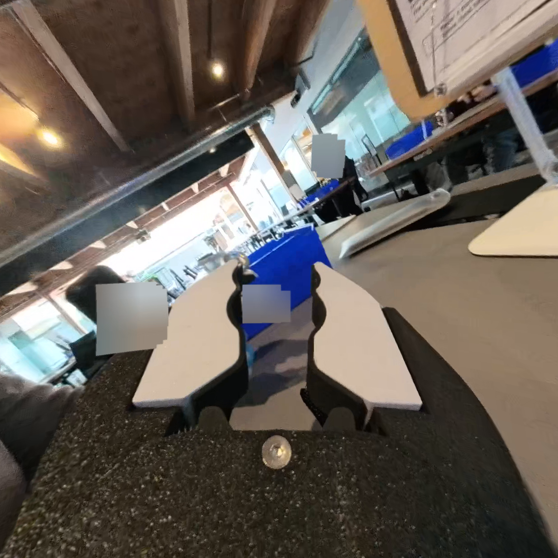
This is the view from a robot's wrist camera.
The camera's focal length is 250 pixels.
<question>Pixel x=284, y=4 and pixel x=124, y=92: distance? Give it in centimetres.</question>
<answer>Around 270.9 centimetres.</answer>
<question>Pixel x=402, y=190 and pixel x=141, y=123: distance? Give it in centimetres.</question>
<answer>Around 427.3 centimetres.</answer>
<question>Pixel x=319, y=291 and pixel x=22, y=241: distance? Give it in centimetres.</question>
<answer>Around 564.3 centimetres.</answer>
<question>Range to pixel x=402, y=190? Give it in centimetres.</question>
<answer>Roughly 233.8 centimetres.</answer>
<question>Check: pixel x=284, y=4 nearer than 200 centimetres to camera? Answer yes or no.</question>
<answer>No.</answer>
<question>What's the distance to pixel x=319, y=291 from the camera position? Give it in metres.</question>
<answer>Around 0.101 metres.</answer>
